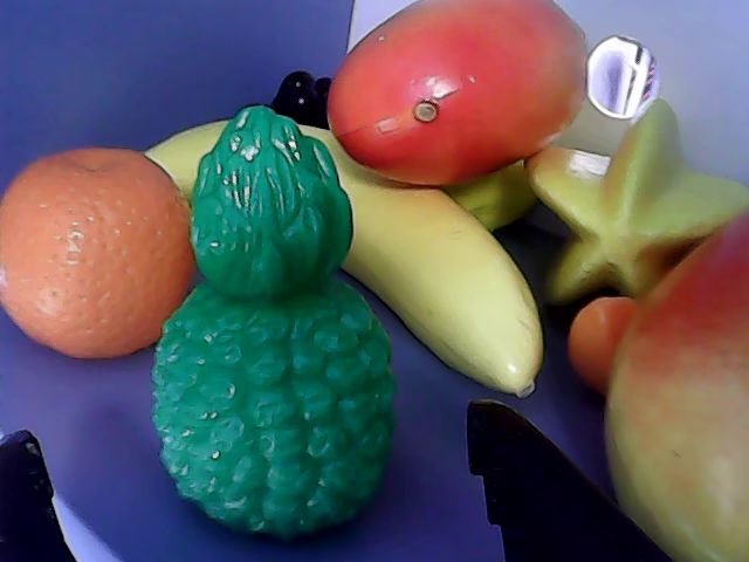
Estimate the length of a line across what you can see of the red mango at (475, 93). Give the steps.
True size ~ 7.9 cm
Edge pixels: (329, 93), (583, 93)
Size in pixels = 583 - 329 = 254 px
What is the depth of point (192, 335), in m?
0.124
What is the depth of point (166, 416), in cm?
12.6
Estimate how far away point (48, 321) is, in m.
0.168
